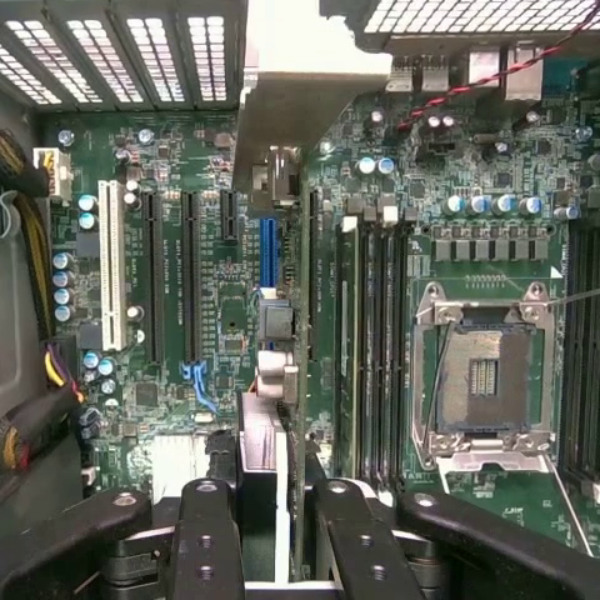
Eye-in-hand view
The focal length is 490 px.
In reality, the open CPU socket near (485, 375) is 7.6cm wide.
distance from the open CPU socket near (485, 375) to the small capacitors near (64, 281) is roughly 22.9cm
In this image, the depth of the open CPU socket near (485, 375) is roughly 26.4cm.
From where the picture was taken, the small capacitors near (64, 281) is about 25.3cm away.
